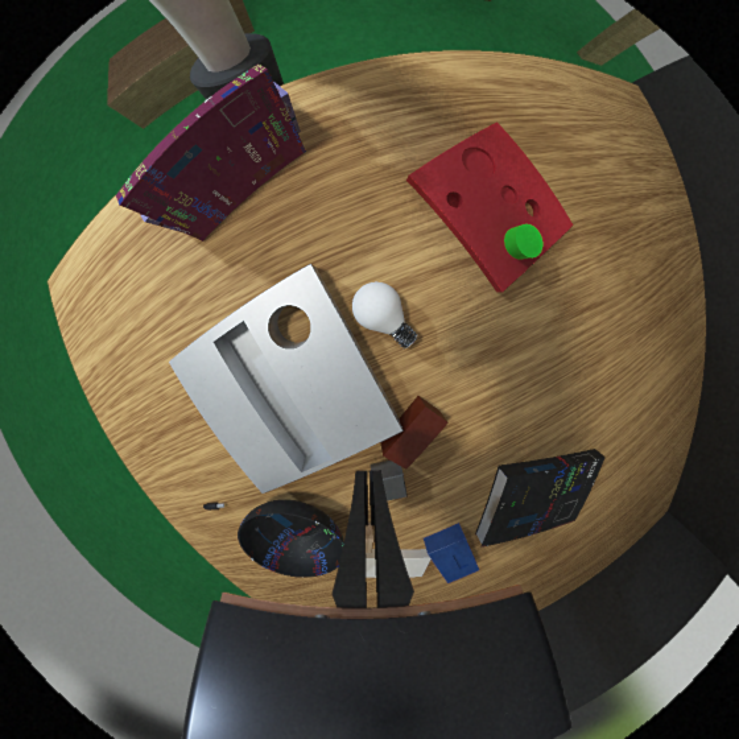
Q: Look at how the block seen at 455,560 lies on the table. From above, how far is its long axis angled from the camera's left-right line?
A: approx. 64 deg
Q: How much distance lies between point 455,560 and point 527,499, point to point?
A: approx. 0.122 metres
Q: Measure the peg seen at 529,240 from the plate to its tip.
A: approx. 0.019 metres
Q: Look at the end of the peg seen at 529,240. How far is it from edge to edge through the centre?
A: approx. 0.029 metres
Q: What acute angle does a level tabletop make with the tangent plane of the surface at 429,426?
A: approx. 0 deg
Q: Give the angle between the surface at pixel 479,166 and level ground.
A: approx. 1 deg
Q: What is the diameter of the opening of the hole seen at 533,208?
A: approx. 0.018 metres
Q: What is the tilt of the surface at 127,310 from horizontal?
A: approx. 0 deg
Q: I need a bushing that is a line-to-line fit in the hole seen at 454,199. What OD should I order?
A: approx. 0.015 metres
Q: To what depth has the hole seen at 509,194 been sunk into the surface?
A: approx. 0.004 metres
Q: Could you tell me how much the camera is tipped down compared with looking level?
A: approx. 74 deg
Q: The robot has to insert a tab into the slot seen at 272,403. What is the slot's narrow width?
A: approx. 0.033 metres
